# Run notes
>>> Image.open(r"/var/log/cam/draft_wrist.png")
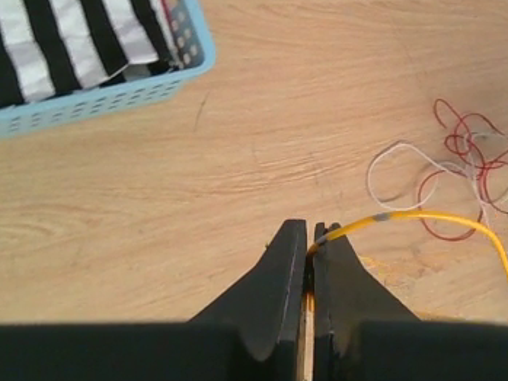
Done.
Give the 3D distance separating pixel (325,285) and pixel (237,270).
0.404 m
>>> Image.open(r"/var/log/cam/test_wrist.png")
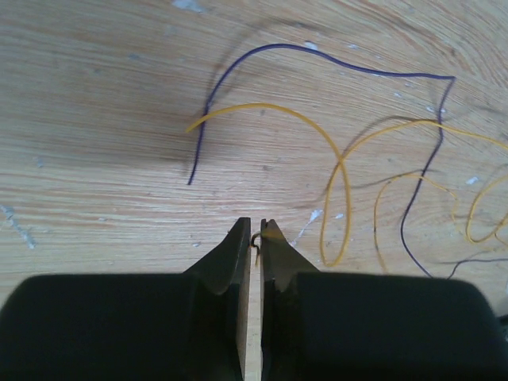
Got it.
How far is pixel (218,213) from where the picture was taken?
0.188 m
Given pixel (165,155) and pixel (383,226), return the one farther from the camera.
pixel (383,226)
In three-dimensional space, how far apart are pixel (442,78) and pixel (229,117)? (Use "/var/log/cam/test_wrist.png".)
0.160 m
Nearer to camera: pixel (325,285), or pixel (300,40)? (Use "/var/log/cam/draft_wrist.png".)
pixel (325,285)
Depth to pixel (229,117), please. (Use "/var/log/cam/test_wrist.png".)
0.162 m
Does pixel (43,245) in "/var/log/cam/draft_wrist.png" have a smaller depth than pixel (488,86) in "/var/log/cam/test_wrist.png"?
no
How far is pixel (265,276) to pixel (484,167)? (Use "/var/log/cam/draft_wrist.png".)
0.595 m
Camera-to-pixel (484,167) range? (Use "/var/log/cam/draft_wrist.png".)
0.634 m
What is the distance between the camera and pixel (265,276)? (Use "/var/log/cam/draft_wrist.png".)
0.102 m
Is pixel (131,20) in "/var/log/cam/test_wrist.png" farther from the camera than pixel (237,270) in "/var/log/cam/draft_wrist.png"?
no
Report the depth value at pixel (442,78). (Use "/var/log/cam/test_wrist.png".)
0.216 m
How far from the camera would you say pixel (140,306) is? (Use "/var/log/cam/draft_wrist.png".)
0.460 m
